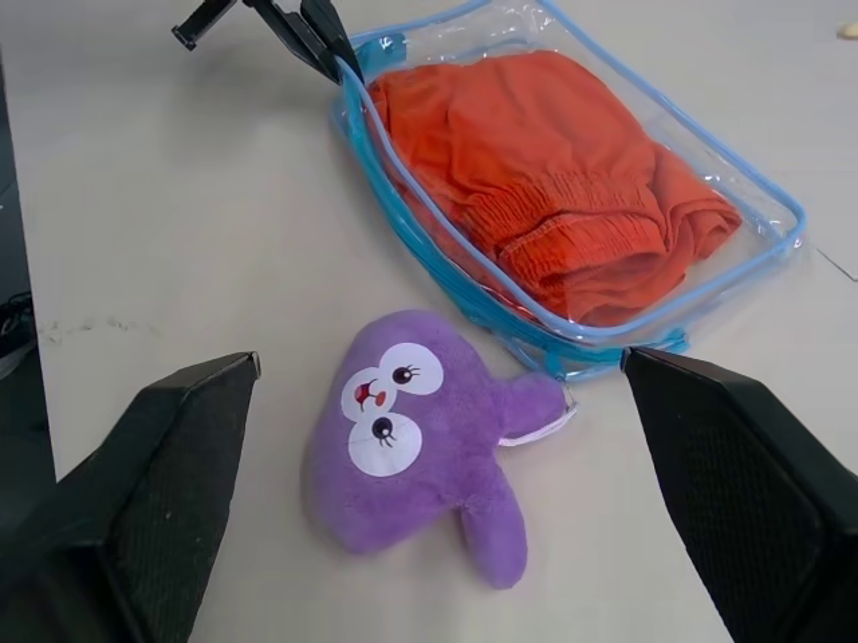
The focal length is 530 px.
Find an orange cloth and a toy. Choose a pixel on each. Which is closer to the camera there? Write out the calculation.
Orange cloth: pixel (531, 157), depth ≈ 28.3 cm
Toy: pixel (416, 418), depth ≈ 19.3 cm
Compare the depths: 19.3 < 28.3
Closer to the camera: toy
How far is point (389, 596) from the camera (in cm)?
20.2
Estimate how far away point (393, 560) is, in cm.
20.9
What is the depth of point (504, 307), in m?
0.248
